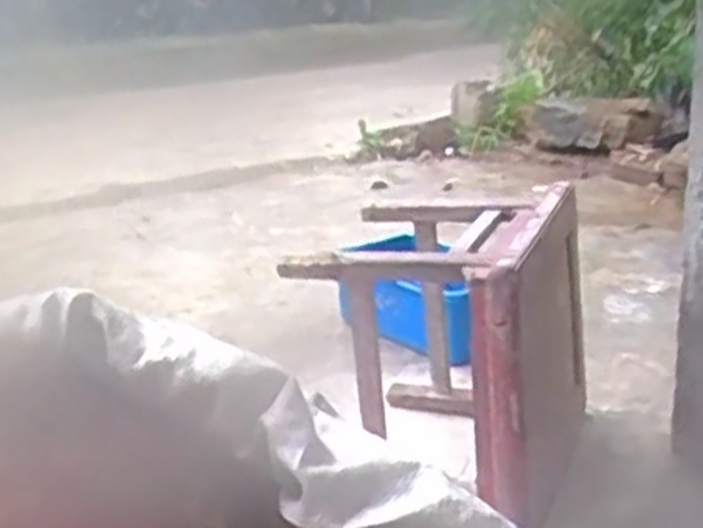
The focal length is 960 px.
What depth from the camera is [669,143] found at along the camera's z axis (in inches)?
93.71

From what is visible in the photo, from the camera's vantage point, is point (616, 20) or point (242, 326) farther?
point (616, 20)

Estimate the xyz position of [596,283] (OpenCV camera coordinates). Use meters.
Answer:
(0.522, 0.041, 2.062)

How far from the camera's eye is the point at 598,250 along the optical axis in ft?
7.161

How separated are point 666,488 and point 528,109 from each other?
150.1 cm

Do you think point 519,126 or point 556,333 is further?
point 519,126

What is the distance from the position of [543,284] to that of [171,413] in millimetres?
932

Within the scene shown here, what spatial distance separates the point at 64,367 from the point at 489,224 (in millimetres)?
893

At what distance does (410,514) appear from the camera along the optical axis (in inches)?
19.74

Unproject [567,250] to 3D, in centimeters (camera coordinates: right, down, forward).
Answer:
(31.7, -1.9, 142.1)

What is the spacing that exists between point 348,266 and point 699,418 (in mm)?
517

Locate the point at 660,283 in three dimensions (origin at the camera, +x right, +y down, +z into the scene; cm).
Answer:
(65.2, 4.1, 205.1)

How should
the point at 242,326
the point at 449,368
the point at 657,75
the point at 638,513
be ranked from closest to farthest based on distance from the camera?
the point at 638,513, the point at 449,368, the point at 242,326, the point at 657,75

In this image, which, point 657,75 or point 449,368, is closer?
point 449,368

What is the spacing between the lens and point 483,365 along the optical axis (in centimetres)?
118.0

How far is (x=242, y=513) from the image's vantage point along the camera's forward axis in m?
0.541

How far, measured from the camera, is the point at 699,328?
4.204 ft

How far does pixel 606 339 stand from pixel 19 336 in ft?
4.827

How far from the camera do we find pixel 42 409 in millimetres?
541

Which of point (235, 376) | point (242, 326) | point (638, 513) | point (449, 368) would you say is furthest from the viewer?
point (242, 326)

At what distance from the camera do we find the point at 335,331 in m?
1.821

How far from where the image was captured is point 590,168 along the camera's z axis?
2.569 meters

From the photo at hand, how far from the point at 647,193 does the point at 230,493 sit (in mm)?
2127
